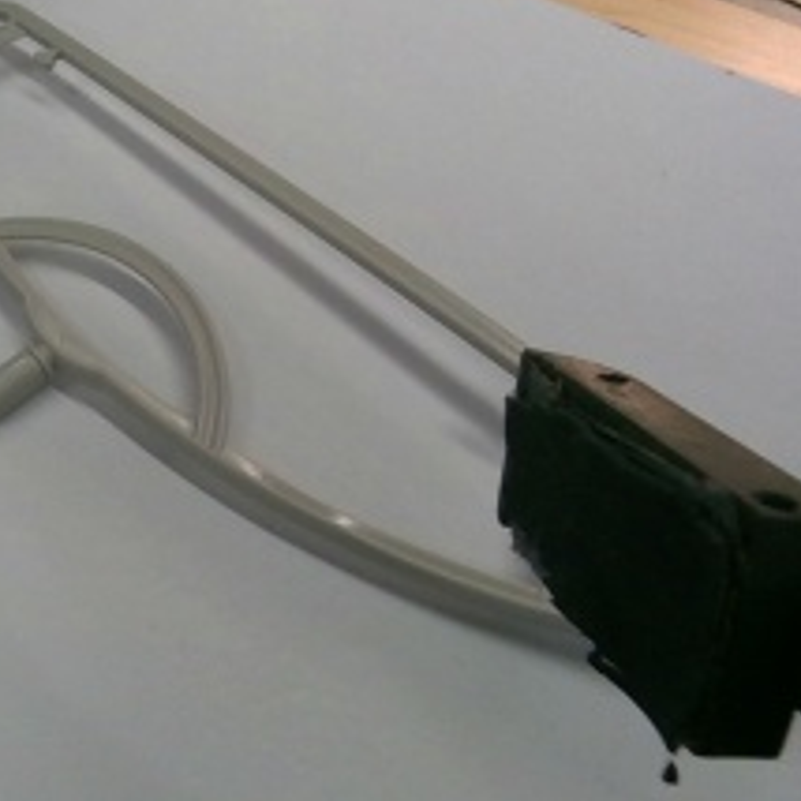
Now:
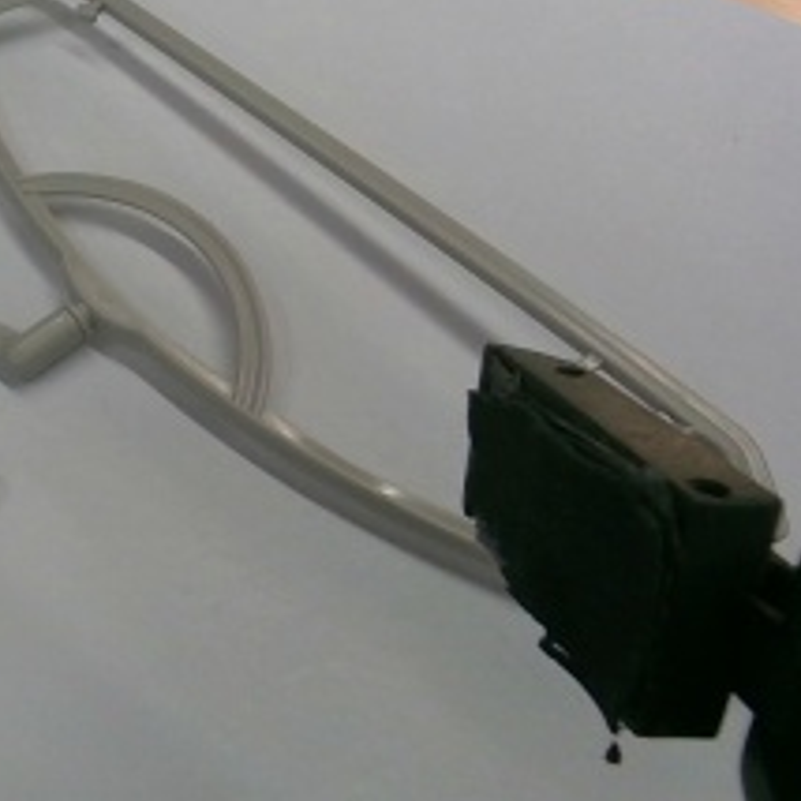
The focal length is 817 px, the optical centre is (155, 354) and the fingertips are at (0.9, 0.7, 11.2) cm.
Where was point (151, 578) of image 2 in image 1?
[116, 615]
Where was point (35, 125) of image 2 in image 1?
out of view
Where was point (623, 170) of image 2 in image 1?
[559, 205]
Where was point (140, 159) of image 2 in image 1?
[100, 202]
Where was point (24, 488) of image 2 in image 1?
out of view
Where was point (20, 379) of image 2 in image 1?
out of view
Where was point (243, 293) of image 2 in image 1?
[201, 332]
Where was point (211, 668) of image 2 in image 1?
[177, 701]
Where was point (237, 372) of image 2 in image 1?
[197, 410]
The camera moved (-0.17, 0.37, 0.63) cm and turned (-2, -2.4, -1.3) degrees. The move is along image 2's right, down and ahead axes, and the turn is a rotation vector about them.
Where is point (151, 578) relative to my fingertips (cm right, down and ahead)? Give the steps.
Match in image 1: (116, 615)
Lens distortion: small
With the camera's turn undone = (116, 615) rotated by (2, 2.4, 1.3) degrees = (145, 583)
Parallax in x = 145 − 151 = -6 px, too small to triangulate
Estimated depth ≈ 22.1 cm
Right of the camera = (x − centre x) × depth / focal length = (151 − 155) × 22.1 / 817 = -0.1 cm
Down from the camera = (y − centre y) × depth / focal length = (578 − 354) × 22.1 / 817 = 6.1 cm
From the fingertips = (right, down, depth) − fingertips = (-0.1, 6.1, 22.1) − (0.9, 0.7, 11.2) = (-1.0, 5.4, 10.9) cm
Is that point where the fingertips would close? no
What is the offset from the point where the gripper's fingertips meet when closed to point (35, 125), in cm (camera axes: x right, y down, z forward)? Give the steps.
Match in image 1: out of view, so can't triangulate
Estimated depth ≈ 31.8 cm
Right of the camera = (x − centre x) × depth / focal length = (35 − 155) × 31.8 / 817 = -4.7 cm
Down from the camera = (y − centre y) × depth / focal length = (125 − 354) × 31.8 / 817 = -8.9 cm
From the fingertips = (right, down, depth) − fingertips = (-4.7, -8.9, 31.8) − (0.9, 0.7, 11.2) = (-5.6, -9.6, 20.6) cm
Is that point where the fingertips would close? no
